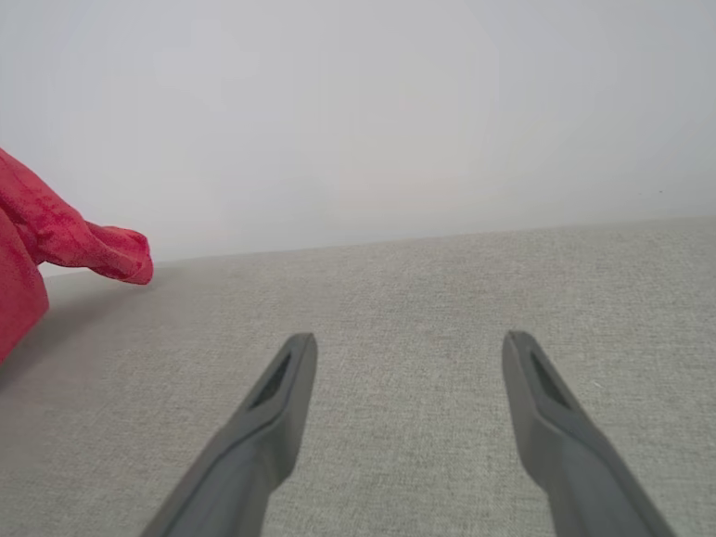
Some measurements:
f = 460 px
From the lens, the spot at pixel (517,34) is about 0.416 m away.
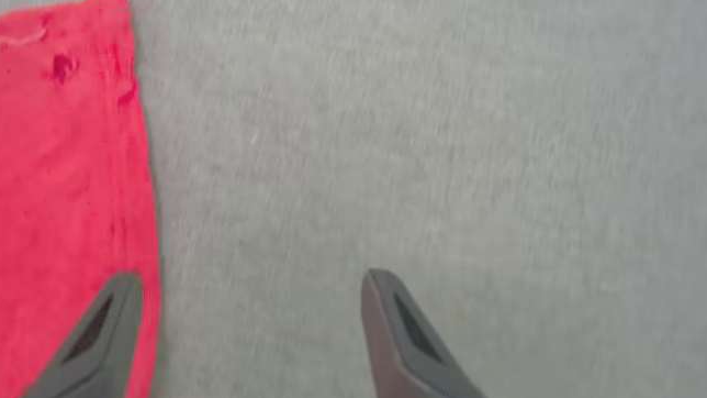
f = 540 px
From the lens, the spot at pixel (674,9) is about 0.312 m away.
